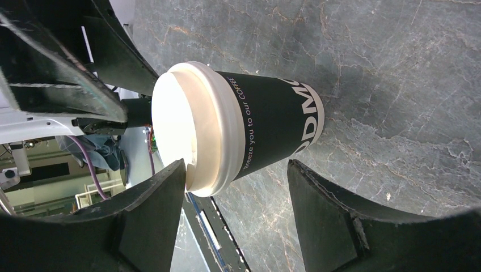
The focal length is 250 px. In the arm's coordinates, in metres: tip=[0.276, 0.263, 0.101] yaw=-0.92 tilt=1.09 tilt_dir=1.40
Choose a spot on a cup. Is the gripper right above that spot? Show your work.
Cup: pixel (236, 120)
Where the gripper would land: (288, 152)
Gap right in the picture ≈ 0.015 m (as if seen from straight overhead; perspective puts the point's pixel left of the landing spot)
Gap up in the picture ≈ 0.030 m
Picture right, in the arm's axes = (cos(yaw), sin(yaw)) = (cos(-0.92), sin(-0.92)) = (0.606, -0.796)
Picture up, in the arm's axes = (-sin(yaw), cos(yaw)) = (0.796, 0.606)
Move = gap right · picture right + gap up · picture up = 0.015 · (0.606, -0.796) + 0.030 · (0.796, 0.606) = (0.033, 0.006) m
Target = tip + move = (0.276, 0.263) + (0.033, 0.006) = (0.309, 0.269) m
Distance to move = √(0.033² + 0.006²) = 0.034 m
Lined up (within 0.02 m)? 0.034 ≥ 0.02, so no
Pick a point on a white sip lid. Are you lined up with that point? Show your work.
White sip lid: pixel (195, 110)
Where the gripper would land: (288, 152)
Gap right in the picture ≈ 0.008 m (as if seen from straight overhead; perspective puts the point's pixel left of the landing spot)
Gap up in the picture ≈ 0.035 m
Picture right, in the arm's axes = (cos(yaw), sin(yaw)) = (cos(-0.92), sin(-0.92)) = (0.606, -0.796)
Picture up, in the arm's axes = (-sin(yaw), cos(yaw)) = (0.796, 0.606)
Move = gap right · picture right + gap up · picture up = 0.008 · (0.606, -0.796) + 0.035 · (0.796, 0.606) = (0.033, 0.015) m
Target = tip + move = (0.276, 0.263) + (0.033, 0.015) = (0.309, 0.278) m
Distance to move = √(0.033² + 0.015²) = 0.036 m
Lined up (within 0.02 m)? 0.036 ≥ 0.02, so no
